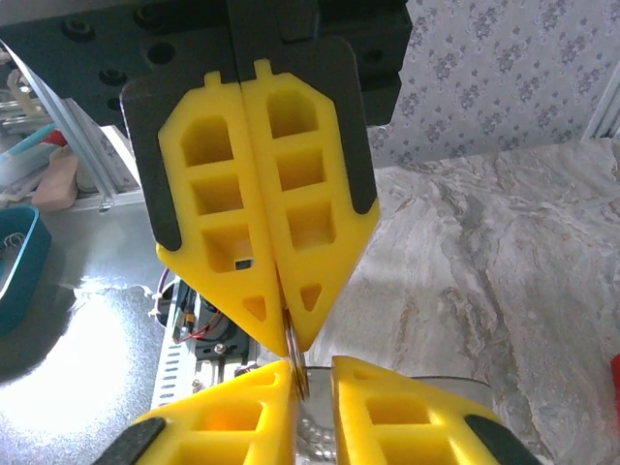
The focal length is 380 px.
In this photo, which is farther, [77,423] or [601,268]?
[601,268]

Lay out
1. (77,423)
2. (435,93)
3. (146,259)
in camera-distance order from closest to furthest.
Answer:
(77,423), (146,259), (435,93)

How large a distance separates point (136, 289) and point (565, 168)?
0.778 metres

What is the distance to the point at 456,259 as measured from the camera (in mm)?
569

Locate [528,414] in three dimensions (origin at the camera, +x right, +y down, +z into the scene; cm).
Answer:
(23.8, 19.9, 41.0)

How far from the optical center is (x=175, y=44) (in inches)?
3.53

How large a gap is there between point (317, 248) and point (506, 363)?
0.460 metres

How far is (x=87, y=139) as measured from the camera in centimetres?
68.5

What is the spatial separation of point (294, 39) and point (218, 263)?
0.053 metres

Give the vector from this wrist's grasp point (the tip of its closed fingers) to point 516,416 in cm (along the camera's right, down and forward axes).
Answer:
(22.4, 16.5, 31.7)

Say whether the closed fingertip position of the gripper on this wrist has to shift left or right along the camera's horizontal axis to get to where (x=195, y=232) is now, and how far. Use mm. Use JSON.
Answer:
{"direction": "left", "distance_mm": 27}

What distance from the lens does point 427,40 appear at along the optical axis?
2.088ft

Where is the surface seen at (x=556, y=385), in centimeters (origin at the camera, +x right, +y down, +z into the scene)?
(28.1, 17.4, 42.8)

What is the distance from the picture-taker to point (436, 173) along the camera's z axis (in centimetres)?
71.5

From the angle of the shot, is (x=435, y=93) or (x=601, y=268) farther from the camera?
(x=435, y=93)

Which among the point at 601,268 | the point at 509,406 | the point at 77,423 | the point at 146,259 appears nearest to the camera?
the point at 509,406

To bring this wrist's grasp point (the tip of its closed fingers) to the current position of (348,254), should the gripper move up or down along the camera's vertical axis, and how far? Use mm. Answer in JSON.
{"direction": "up", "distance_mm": 31}

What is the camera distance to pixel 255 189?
0.275 feet

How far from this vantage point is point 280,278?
86 millimetres

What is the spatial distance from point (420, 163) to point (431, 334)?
37.6 centimetres

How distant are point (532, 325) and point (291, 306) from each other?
1.644 feet

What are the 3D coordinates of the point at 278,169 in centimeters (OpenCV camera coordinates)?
(-0.7, -1.4, 8.6)

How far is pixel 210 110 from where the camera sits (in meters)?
0.083

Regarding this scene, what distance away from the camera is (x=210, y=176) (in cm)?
8.3

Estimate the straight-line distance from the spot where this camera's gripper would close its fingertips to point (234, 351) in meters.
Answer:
0.428

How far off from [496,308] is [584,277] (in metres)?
0.141
